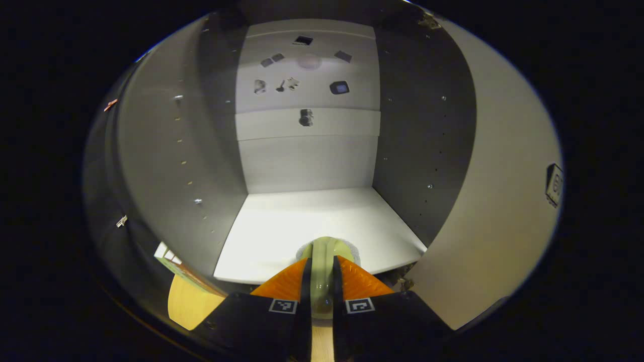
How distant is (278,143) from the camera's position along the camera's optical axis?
368 millimetres

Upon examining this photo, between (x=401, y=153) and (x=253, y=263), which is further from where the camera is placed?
(x=401, y=153)

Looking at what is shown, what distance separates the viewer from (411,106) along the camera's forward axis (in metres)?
0.239

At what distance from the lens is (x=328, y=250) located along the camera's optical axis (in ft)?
0.462

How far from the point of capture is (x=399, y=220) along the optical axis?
0.309m

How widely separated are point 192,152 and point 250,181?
0.777 feet

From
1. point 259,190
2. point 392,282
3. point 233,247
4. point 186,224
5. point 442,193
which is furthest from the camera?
point 259,190

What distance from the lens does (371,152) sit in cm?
41.7

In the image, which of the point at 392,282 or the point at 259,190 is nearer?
the point at 392,282

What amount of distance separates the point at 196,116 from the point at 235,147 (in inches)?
6.61

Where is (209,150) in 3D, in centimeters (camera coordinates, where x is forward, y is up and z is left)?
(21.7, 6.2, 18.6)

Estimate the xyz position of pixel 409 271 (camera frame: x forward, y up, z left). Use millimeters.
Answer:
(230, -192, -171)

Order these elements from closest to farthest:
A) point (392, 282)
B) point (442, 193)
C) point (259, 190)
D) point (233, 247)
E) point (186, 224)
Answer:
point (186, 224) → point (442, 193) → point (233, 247) → point (392, 282) → point (259, 190)

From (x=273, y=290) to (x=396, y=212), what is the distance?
331mm

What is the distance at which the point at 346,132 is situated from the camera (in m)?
0.382

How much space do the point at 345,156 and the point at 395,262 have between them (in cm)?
30.8

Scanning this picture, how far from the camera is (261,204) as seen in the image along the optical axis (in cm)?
37.5

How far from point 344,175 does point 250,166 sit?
0.254 m

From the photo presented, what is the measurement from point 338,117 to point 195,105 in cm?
31.2

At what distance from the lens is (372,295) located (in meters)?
0.068

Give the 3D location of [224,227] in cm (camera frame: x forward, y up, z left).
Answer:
(25.2, -9.4, 18.1)

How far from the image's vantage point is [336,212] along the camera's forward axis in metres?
0.349
